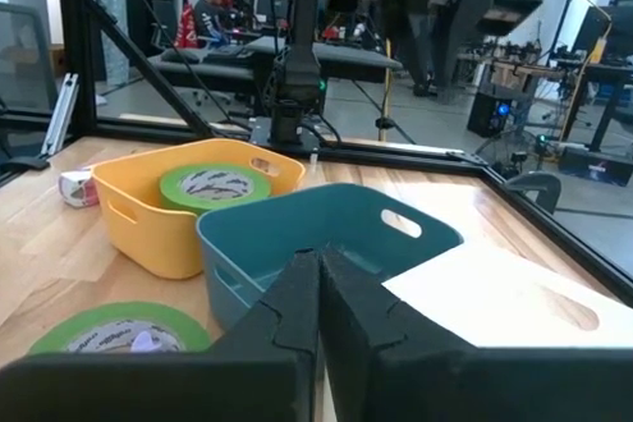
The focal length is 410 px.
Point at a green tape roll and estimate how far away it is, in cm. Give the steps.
Pixel: (102, 328)
Edge pixels: (53, 328), (201, 326)
Size in the image = √((201 - 53)² + (328 - 326)²) = 148 px
Physical size ≈ 10.1 cm
Distance from the camera = focal length · physical size / size in the image = 410 · 10.1 / 148 = 28.0 cm
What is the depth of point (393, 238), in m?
0.41
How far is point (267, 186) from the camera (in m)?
0.45
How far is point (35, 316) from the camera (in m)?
0.32
